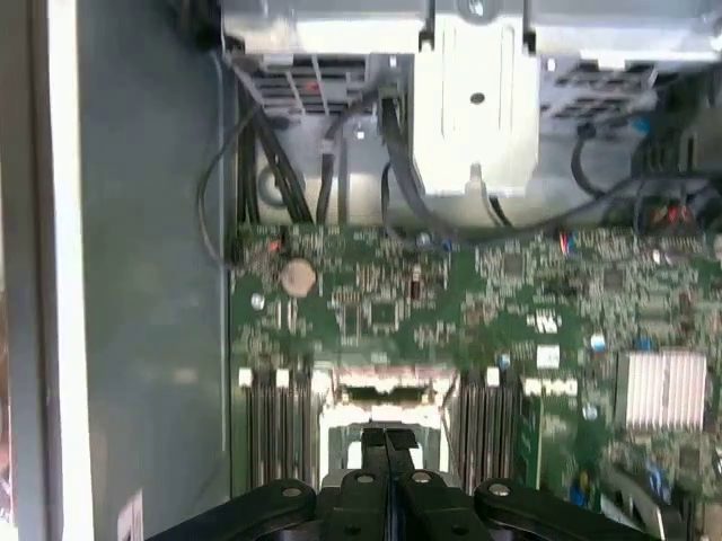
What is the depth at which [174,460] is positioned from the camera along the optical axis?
7.54 inches

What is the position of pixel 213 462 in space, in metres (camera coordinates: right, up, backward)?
(-0.080, -0.102, -0.244)

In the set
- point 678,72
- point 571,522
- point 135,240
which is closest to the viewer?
point 571,522

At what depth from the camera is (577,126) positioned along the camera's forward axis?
26.9 centimetres

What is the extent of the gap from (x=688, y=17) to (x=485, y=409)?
0.207 m

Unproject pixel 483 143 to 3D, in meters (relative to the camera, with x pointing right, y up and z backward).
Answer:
(0.048, 0.052, -0.173)

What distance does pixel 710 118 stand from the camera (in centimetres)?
17.7

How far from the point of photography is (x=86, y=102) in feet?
0.421

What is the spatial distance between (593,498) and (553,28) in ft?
0.786

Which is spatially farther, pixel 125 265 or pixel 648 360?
pixel 648 360

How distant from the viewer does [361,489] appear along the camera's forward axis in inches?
4.08

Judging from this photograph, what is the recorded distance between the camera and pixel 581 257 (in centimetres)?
25.8

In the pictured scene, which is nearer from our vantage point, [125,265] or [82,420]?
[82,420]

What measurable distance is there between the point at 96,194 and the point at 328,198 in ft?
0.496

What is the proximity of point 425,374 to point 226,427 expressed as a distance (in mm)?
122

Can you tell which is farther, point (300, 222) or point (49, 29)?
point (300, 222)

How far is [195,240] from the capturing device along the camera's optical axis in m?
0.214

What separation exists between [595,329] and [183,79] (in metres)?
0.254

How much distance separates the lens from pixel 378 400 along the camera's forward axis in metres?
0.263

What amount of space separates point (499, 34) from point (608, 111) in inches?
4.25

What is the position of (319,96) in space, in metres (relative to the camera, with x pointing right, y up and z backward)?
(-0.020, 0.092, -0.227)

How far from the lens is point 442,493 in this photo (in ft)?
0.339

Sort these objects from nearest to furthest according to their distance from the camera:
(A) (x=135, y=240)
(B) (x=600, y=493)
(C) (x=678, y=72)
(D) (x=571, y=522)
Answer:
(D) (x=571, y=522), (A) (x=135, y=240), (C) (x=678, y=72), (B) (x=600, y=493)
